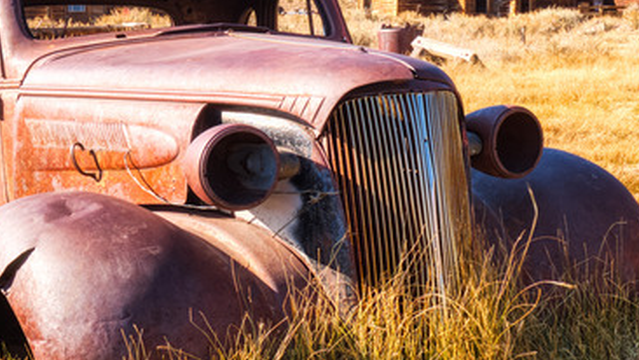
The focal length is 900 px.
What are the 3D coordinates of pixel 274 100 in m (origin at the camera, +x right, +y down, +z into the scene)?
(-0.14, -0.27, 3.02)

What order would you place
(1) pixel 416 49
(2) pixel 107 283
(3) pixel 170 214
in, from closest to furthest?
(2) pixel 107 283 → (3) pixel 170 214 → (1) pixel 416 49

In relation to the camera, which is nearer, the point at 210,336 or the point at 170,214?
the point at 210,336

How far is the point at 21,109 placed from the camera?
13.0 feet

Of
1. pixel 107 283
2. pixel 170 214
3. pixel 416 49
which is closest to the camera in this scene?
pixel 107 283

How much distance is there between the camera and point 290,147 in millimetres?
3007

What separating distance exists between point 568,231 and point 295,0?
4060 cm

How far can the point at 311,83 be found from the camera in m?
2.96

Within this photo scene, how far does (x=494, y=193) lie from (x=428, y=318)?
3.04 ft

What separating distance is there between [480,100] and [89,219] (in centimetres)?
982

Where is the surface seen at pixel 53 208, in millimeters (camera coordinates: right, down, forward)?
(-857, 88, 3095)

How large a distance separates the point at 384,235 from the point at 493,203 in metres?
0.87

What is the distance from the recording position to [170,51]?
3686 millimetres

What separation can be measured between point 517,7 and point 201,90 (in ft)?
129

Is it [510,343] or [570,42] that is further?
[570,42]

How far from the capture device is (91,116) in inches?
142

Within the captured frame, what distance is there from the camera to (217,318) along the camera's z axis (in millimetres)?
2878

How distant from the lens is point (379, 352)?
3022 millimetres

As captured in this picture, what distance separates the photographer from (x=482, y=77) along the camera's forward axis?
15047 mm

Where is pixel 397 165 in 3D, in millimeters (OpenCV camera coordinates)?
(264, -50, 3027)

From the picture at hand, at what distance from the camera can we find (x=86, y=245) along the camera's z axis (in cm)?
289

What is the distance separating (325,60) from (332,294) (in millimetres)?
787
